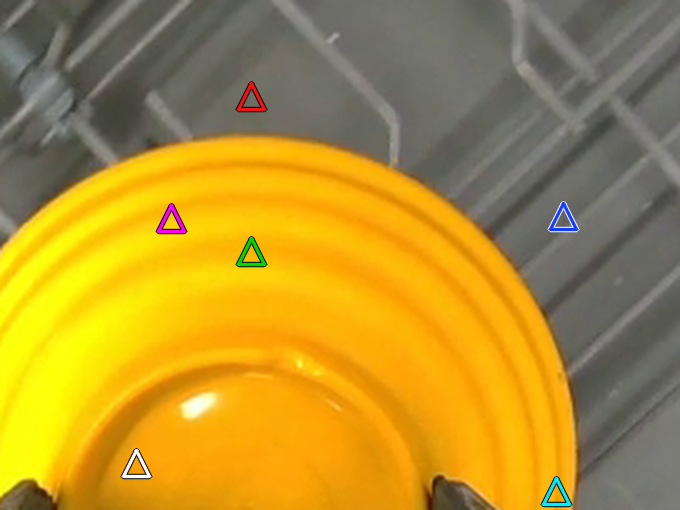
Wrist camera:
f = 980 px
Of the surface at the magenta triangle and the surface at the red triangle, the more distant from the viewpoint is the surface at the red triangle.
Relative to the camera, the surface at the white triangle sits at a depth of 13.9 cm.
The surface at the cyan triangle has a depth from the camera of 17.0 cm.
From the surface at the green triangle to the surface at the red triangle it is 16.4 cm.
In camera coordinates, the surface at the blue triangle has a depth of 30.7 cm.
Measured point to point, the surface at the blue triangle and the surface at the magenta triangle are 18.2 cm apart.
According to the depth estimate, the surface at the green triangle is 14.8 cm from the camera.
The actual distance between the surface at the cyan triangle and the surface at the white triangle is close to 7.5 cm.
